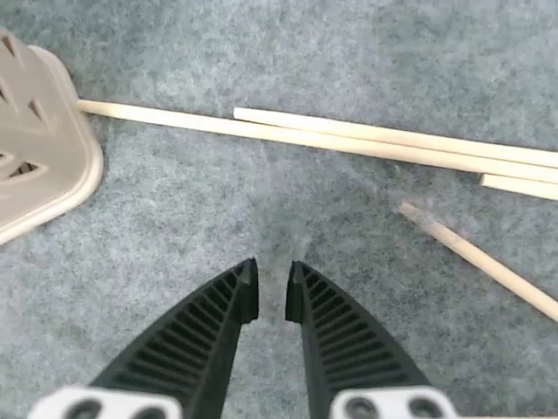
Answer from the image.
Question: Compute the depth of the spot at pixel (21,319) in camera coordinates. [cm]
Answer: 15.3 cm

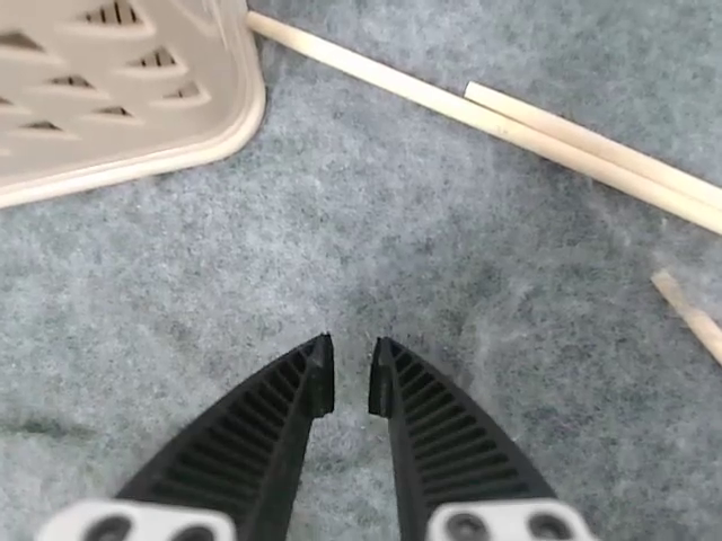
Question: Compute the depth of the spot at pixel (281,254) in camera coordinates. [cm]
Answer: 14.4 cm

